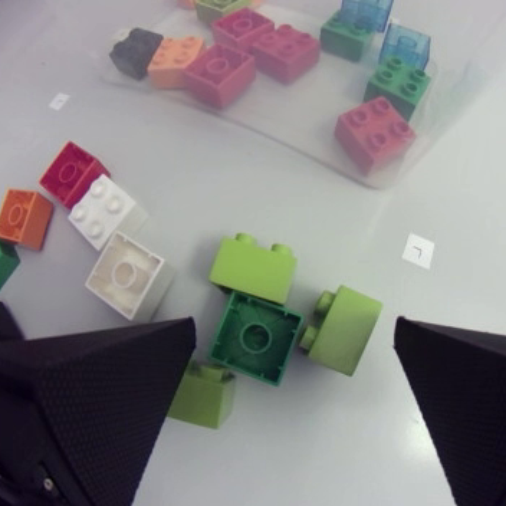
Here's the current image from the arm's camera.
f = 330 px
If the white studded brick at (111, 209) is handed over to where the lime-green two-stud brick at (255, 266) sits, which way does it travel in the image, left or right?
Right.

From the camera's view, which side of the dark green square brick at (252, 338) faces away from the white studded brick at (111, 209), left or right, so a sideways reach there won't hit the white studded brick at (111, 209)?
Right.

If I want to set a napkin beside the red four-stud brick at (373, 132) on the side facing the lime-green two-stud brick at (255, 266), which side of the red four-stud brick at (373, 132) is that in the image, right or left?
Left.

